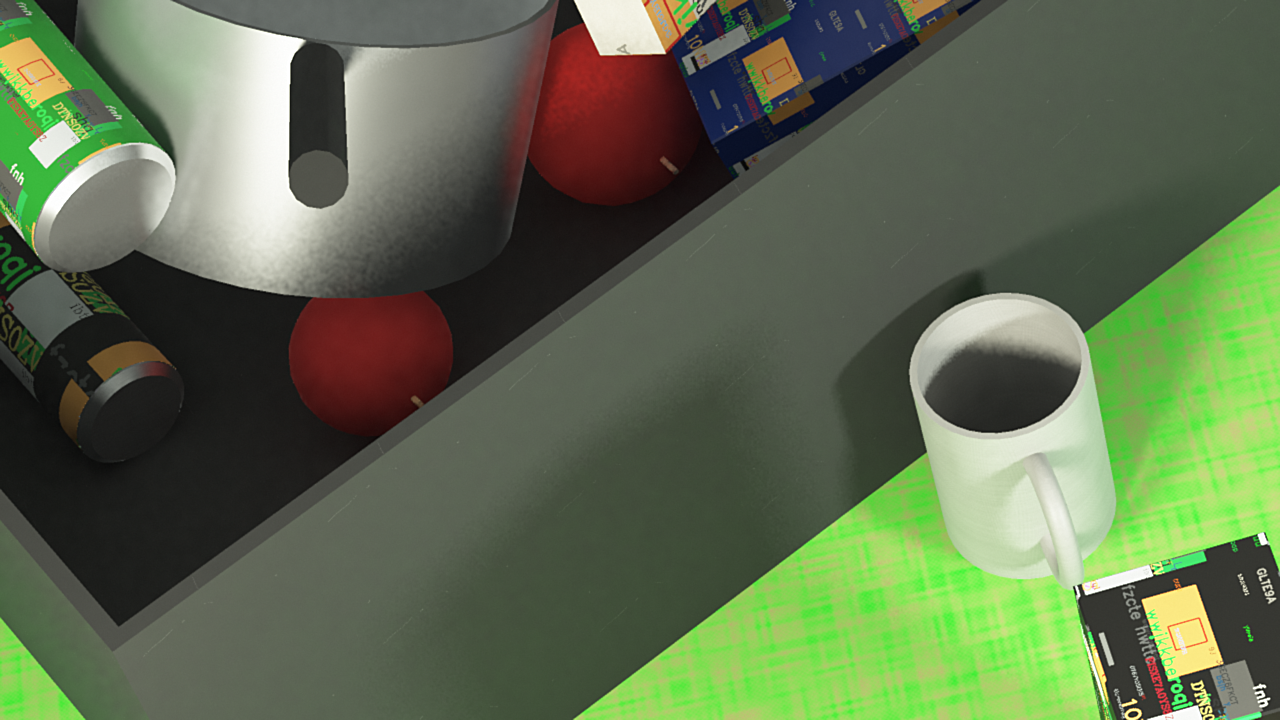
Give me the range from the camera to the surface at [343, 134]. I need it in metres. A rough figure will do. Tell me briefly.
The surface at [343, 134] sits 1.6 m from the camera.
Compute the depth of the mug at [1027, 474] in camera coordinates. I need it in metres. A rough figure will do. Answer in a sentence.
Along the camera's viewing axis, the mug at [1027, 474] is 1.7 m out.
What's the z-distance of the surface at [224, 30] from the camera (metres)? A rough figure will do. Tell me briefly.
The depth at the surface at [224, 30] is 1.7 m.
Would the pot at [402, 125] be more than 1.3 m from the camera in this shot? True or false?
true
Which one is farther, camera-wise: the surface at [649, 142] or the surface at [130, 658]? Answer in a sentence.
Between the surface at [649, 142] and the surface at [130, 658], the greater distance from the camera belongs to the surface at [649, 142].
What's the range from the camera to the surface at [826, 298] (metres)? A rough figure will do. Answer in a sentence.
From the viewpoint of this photo, the surface at [826, 298] is 1.7 m away.
